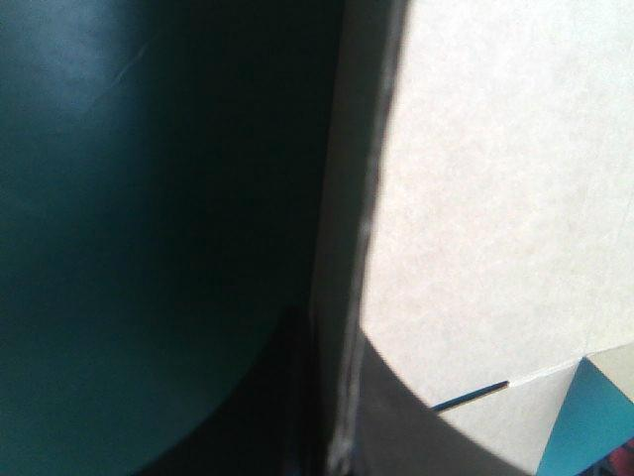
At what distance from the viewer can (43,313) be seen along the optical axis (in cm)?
11.7

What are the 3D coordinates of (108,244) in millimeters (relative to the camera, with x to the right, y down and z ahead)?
(-49, 7, 118)

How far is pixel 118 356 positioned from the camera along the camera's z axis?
129 mm

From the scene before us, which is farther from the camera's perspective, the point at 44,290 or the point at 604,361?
the point at 604,361

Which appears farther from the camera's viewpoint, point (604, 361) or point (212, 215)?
point (604, 361)

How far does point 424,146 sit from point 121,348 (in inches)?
4.23

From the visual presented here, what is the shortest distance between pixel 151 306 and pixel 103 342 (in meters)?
0.014

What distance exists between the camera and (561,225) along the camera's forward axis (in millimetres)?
215

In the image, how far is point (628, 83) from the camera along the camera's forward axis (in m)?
0.202

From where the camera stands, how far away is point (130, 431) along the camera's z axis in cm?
13.9

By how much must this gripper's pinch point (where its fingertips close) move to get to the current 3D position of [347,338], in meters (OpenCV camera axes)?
(0.005, -0.007, -0.025)

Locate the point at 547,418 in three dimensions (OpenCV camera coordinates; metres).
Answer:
(0.131, 0.115, 0.277)

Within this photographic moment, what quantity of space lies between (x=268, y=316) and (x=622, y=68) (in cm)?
17.0

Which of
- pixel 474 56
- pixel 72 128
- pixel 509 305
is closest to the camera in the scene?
pixel 72 128

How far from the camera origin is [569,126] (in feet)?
0.633

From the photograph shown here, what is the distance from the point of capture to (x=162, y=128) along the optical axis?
0.115 meters

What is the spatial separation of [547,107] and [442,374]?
115 millimetres

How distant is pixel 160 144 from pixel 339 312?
0.187ft

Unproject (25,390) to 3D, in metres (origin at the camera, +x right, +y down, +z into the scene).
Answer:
(-0.071, 0.044, 0.122)

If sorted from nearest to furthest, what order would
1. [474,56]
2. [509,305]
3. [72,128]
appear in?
[72,128], [474,56], [509,305]

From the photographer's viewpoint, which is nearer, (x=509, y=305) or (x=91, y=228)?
(x=91, y=228)

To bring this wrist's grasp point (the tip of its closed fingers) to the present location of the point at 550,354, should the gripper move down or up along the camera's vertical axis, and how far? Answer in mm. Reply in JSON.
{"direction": "down", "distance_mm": 40}

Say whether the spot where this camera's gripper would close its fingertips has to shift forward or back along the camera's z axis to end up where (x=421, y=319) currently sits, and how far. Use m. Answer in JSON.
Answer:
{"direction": "forward", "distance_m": 0.069}

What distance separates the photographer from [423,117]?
0.154 meters

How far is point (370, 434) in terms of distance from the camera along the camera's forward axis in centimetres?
6.7

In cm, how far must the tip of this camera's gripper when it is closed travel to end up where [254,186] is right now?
4.4
